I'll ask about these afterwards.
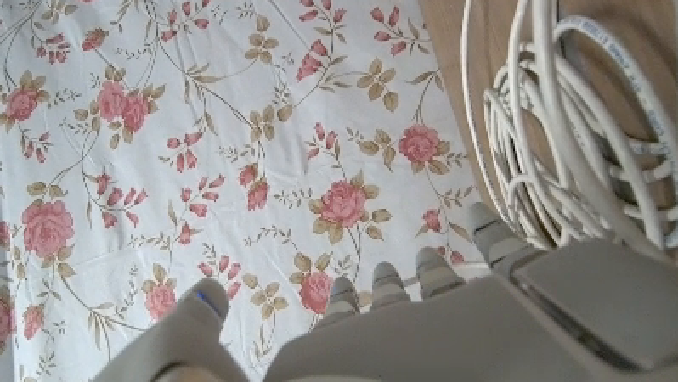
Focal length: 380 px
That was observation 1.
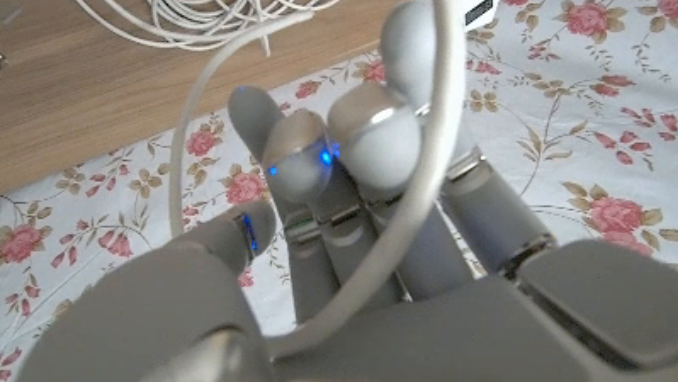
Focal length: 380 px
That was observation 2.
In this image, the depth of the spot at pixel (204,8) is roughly 479 mm.
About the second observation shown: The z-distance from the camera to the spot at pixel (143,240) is 492 mm.
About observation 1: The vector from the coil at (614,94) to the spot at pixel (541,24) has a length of 99 mm.
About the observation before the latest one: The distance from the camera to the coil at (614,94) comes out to 197 mm.
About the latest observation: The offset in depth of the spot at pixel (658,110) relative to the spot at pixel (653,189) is 74 mm.
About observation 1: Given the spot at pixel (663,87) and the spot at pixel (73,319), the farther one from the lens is the spot at pixel (73,319).
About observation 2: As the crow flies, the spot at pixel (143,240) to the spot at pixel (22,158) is 214 mm.
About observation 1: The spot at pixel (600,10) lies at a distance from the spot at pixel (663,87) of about 46 mm.
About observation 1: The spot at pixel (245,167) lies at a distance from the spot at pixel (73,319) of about 321 mm.
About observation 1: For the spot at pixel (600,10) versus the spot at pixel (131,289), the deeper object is the spot at pixel (131,289).
